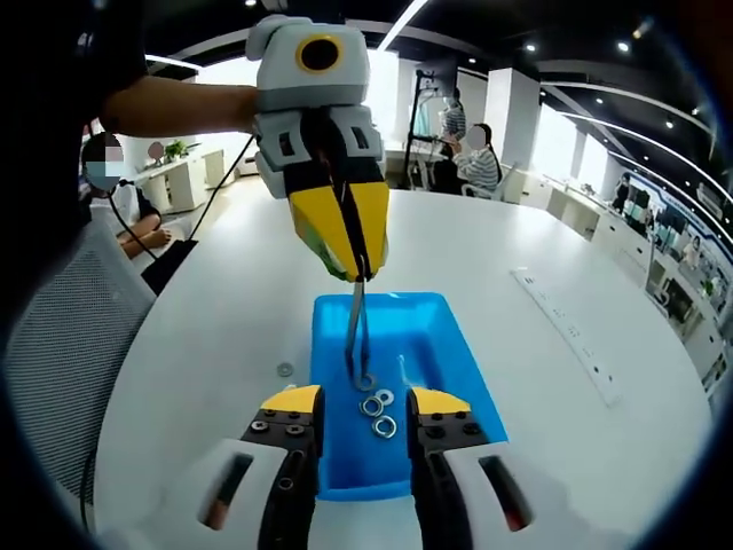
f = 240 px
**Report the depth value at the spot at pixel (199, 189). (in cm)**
Close to 259.8 cm.

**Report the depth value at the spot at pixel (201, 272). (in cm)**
Close to 31.3 cm.

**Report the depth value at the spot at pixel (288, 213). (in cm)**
Close to 51.3 cm.

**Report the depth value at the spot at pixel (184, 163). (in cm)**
Close to 214.3 cm.

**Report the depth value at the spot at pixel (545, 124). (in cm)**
Close to 286.5 cm.

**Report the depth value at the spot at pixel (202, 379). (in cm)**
Close to 17.8 cm.

